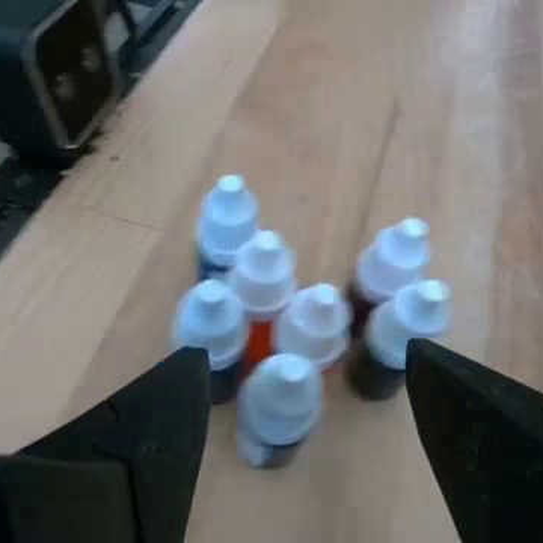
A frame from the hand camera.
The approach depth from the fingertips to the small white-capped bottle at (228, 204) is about 3.3 centimeters.
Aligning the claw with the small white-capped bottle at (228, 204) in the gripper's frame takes 2.0 centimeters to the left and 2.7 centimeters up.
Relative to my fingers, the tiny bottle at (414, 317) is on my right.
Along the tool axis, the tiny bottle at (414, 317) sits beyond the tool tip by 0.9 centimeters.
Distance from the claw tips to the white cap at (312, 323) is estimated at 0.8 centimeters.
